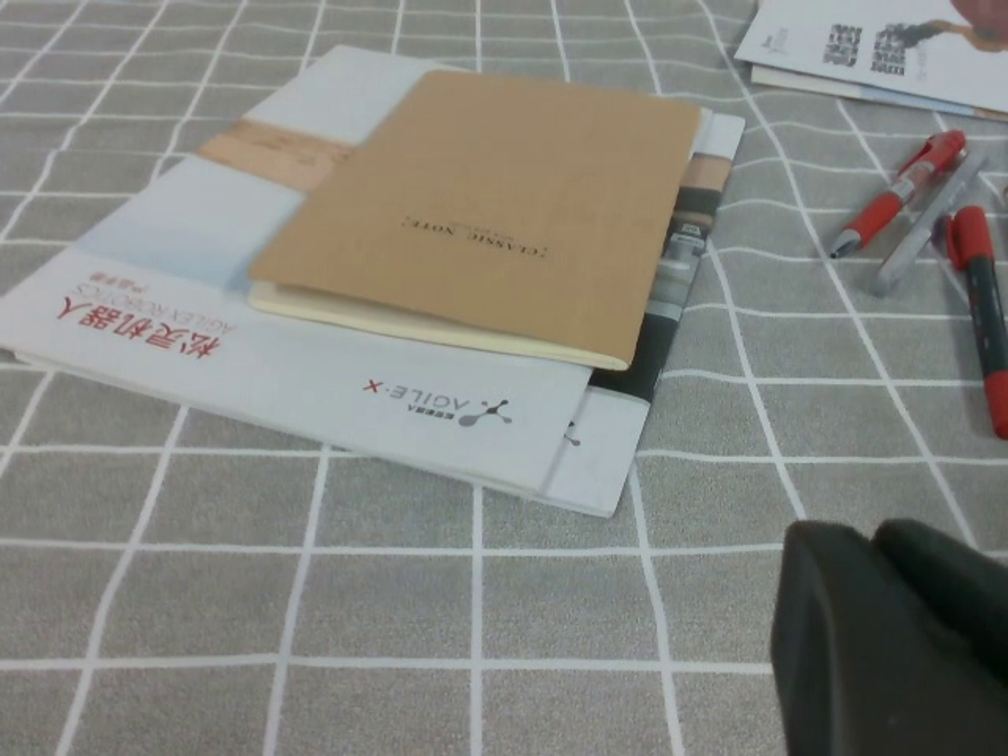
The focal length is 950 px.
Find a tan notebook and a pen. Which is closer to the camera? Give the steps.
Tan notebook: at (495, 221), depth: about 38.2 cm
Pen: at (942, 148), depth: about 45.5 cm
Comparison: 38.2 < 45.5
Answer: tan notebook
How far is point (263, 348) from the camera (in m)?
0.34
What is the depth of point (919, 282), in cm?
38.6
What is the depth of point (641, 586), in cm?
26.8
